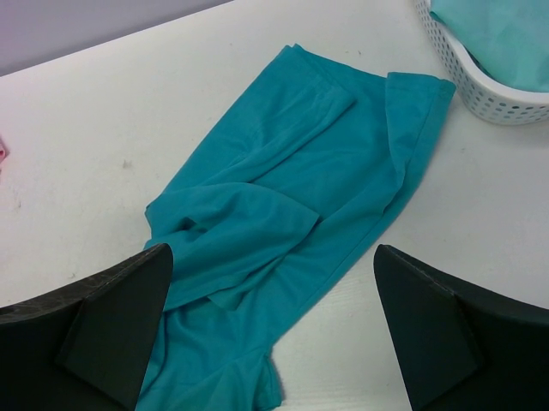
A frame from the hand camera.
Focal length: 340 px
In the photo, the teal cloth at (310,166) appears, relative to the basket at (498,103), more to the left.
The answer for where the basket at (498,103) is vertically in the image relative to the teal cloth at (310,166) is up.
